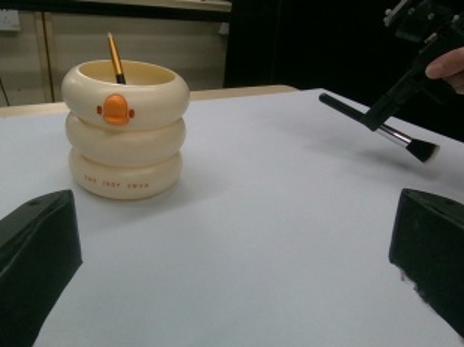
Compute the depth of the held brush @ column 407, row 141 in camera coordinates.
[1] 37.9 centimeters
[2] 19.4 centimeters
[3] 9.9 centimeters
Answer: [1] 37.9 centimeters
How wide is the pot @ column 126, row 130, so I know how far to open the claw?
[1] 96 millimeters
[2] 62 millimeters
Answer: [1] 96 millimeters
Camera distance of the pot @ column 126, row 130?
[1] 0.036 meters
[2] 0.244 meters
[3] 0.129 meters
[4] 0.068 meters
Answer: [2] 0.244 meters
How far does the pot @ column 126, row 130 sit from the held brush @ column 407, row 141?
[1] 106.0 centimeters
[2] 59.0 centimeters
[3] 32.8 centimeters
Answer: [3] 32.8 centimeters
